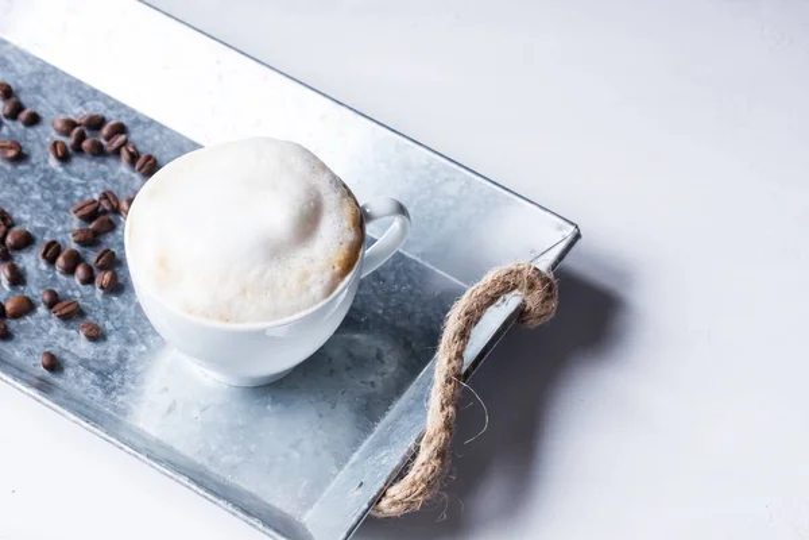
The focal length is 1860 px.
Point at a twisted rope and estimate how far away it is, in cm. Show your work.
Position in the image: (453, 371)
Edge pixels: (388, 515), (523, 263)
Size in pixels = sqrt((523 - 388)^2 + (515 - 263)^2) = 286 px
Physical size ≈ 11.6 cm
Distance from the camera = focal length * physical size / size in pixels = 1860 * 11.6 / 286 = 75.4 cm
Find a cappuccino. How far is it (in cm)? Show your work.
Position in the image: (246, 232)
Edge pixels: (130, 238), (362, 224)
Size in pixels = sqrt((362 - 130)^2 + (238 - 224)^2) = 232 px
Physical size ≈ 9.1 cm
Distance from the camera = focal length * physical size / size in pixels = 1860 * 9.1 / 232 = 73.0 cm
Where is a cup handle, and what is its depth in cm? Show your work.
Position in the image: (388, 235)
Edge pixels: (370, 273), (393, 199)
Size in pixels = sqrt((393 - 370)^2 + (273 - 199)^2) = 77 px
Physical size ≈ 3.3 cm
Distance from the camera = focal length * physical size / size in pixels = 1860 * 3.3 / 77 = 79.7 cm
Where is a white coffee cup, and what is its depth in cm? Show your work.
Position in the image: (270, 336)
Edge pixels: (167, 342), (402, 242)
Size in pixels = sqrt((402 - 167)^2 + (342 - 242)^2) = 255 px
Physical size ≈ 10.1 cm
Distance from the camera = focal length * physical size / size in pixels = 1860 * 10.1 / 255 = 73.7 cm
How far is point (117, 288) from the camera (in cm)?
82.1
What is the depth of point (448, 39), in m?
0.980
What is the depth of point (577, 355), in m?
0.841
